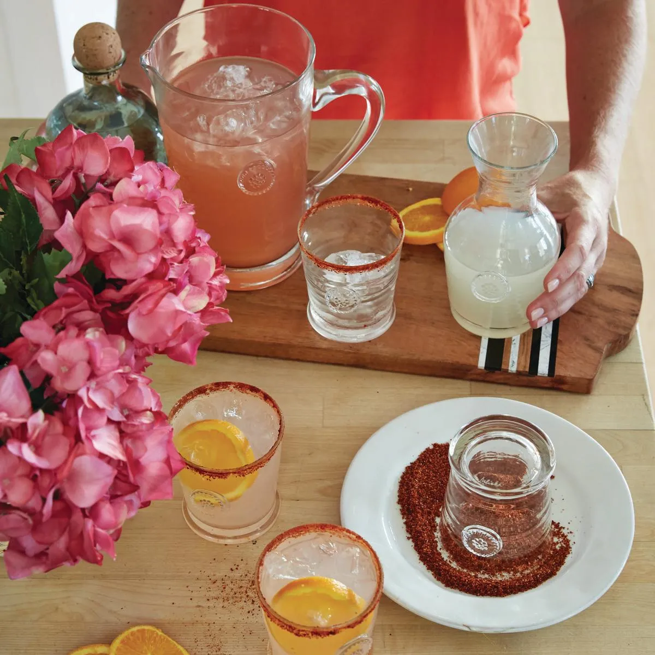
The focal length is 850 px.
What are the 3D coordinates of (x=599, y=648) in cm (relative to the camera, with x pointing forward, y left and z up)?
(78, -25, -30)

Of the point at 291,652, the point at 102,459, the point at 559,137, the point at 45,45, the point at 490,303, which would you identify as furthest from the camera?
the point at 45,45

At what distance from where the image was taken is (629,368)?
1053 millimetres

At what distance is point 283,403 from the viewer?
3.34 ft

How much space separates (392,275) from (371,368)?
12 cm

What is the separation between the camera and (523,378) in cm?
102

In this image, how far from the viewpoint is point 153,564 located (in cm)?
86

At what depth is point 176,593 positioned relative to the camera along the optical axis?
0.83m

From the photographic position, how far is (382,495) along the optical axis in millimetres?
894

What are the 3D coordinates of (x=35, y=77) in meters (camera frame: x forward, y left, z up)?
(2.41, 0.83, 0.71)

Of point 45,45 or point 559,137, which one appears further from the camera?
point 45,45

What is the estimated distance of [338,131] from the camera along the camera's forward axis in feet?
4.63

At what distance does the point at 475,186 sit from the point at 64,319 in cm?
72

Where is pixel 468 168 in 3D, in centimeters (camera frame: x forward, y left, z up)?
(118, -20, 22)

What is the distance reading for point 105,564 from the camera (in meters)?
0.86

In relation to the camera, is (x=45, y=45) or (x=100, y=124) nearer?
(x=100, y=124)

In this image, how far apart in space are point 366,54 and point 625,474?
0.88 m

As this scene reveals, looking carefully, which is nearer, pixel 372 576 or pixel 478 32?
pixel 372 576

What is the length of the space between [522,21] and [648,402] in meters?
0.82

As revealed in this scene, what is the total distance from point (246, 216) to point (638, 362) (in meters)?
0.52

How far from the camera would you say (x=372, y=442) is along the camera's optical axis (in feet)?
3.07

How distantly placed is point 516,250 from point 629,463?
27 centimetres

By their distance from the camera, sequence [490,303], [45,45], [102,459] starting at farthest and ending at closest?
[45,45] → [490,303] → [102,459]
